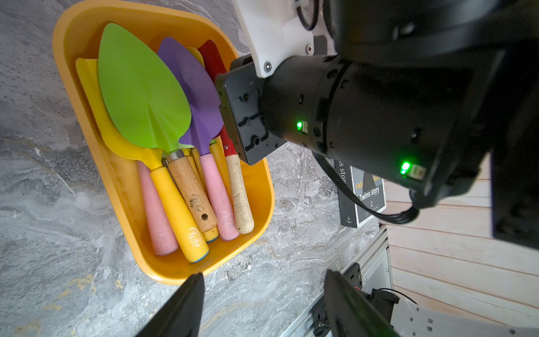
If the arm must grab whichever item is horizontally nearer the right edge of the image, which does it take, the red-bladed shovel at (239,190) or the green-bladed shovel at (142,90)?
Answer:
The red-bladed shovel.
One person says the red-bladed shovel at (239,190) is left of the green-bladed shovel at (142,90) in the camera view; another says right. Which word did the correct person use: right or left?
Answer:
Right.
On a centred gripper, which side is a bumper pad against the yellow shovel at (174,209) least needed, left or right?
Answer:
Right.
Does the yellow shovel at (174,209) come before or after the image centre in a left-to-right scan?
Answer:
Before.
